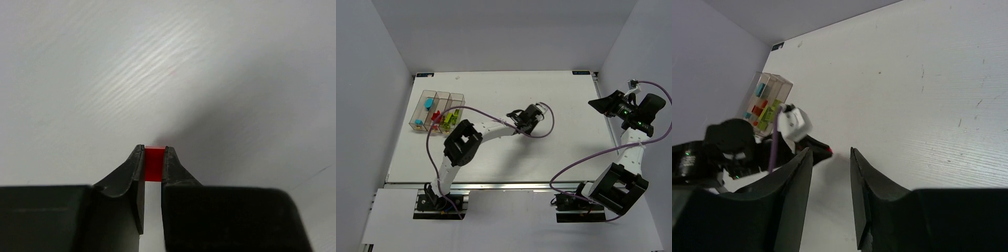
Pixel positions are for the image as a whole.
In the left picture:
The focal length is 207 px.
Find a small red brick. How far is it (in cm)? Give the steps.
Position in the image: (154, 163)
Opposite edges: (153, 181), (155, 148)
Size in pixels = sqrt((155 - 153)^2 + (181 - 148)^2) = 33 px
Actual size: about 2.1 cm
Depth = focal length * actual size / size in pixels = 207 * 2.1 / 33 = 13.2 cm
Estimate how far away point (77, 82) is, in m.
0.174
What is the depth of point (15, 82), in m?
0.180
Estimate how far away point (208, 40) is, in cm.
15.7
